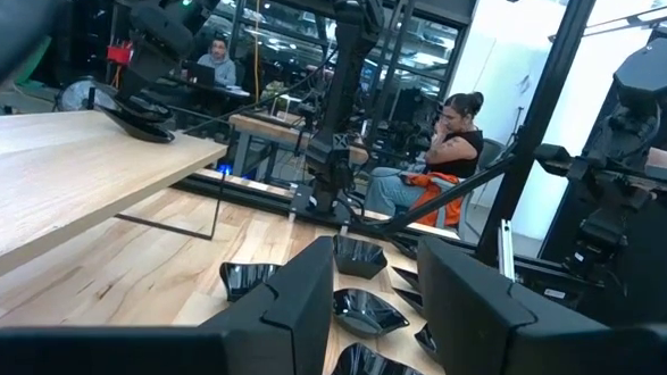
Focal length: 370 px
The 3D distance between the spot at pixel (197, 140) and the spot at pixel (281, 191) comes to 34.5 centimeters.
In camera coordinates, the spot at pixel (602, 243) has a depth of 75.7 centimeters.
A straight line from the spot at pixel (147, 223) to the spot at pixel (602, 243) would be 88.1 centimeters long.
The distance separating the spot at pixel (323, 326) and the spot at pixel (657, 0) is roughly 424.7 centimeters.
